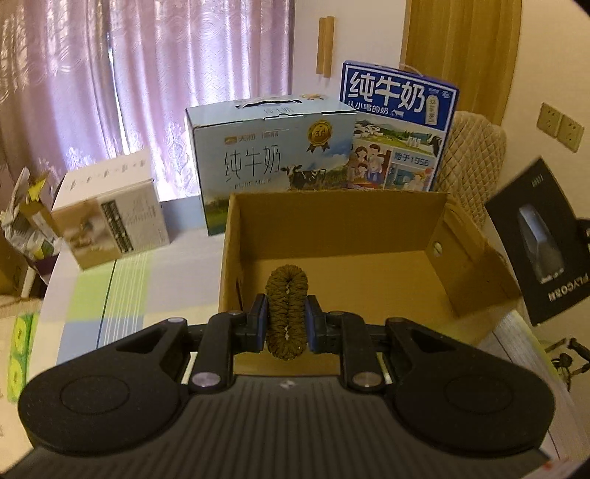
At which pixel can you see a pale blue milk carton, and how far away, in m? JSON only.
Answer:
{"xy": [273, 162], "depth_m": 0.422}

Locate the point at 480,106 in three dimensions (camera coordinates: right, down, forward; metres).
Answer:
(0.568, -0.377, 0.599)

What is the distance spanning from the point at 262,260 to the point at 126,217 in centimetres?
22.6

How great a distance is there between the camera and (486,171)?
690 mm

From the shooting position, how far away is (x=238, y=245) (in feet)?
1.12

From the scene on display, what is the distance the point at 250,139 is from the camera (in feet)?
1.25

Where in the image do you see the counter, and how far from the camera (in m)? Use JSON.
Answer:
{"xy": [111, 295], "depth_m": 0.355}

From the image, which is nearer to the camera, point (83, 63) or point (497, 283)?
point (497, 283)

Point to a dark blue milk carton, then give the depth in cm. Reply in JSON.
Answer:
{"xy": [400, 129], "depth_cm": 46.4}

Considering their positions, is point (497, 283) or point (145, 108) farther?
point (145, 108)

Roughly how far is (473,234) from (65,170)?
5.343 feet

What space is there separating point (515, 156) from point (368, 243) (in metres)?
0.71

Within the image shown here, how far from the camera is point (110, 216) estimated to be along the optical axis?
35.4 cm

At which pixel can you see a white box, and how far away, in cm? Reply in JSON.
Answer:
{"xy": [111, 217], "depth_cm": 35.6}

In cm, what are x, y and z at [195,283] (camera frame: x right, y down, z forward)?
(-13.7, 7.3, 38.8)

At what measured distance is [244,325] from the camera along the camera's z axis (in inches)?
4.02

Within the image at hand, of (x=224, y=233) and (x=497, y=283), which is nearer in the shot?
(x=497, y=283)

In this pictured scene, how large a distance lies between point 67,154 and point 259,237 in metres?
1.31

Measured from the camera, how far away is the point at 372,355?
0.234 ft

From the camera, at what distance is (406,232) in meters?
0.42

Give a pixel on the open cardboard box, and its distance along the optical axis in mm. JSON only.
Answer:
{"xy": [332, 236], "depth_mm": 406}

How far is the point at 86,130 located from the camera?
39.34 inches
